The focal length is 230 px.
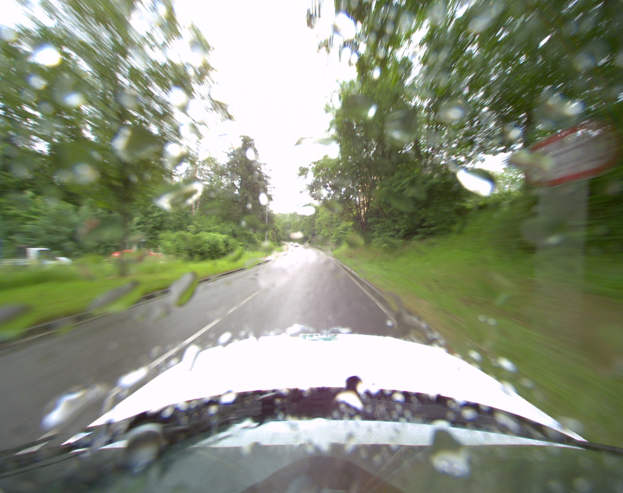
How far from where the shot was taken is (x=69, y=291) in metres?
6.30

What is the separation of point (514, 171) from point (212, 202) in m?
56.3

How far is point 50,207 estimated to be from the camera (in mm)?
22778

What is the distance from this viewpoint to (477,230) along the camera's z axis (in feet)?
40.1

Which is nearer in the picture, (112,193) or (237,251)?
(112,193)

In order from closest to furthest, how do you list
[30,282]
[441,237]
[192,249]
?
[30,282] → [441,237] → [192,249]

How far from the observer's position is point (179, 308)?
19.5 feet

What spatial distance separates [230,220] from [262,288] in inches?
1583

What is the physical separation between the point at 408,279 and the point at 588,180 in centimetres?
546

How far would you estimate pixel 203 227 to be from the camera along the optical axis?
3389 cm

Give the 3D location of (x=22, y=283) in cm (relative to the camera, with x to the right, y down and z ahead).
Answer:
(-920, 119, 731)

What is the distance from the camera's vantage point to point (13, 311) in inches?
178

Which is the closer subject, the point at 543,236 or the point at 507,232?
the point at 543,236

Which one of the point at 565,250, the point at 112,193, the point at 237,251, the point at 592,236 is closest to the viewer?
the point at 592,236

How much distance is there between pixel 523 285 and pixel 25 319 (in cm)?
1093

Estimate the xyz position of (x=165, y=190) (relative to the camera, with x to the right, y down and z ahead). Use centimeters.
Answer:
(-678, -244, 1049)

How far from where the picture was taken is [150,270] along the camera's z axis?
11433 millimetres

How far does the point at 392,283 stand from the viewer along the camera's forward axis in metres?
8.06

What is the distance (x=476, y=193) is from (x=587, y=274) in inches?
2283

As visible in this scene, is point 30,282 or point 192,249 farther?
point 192,249

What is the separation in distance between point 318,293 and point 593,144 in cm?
620

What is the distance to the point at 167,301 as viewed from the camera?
263 inches

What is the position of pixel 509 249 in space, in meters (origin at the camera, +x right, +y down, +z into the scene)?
(7.18, 0.14, 8.66)
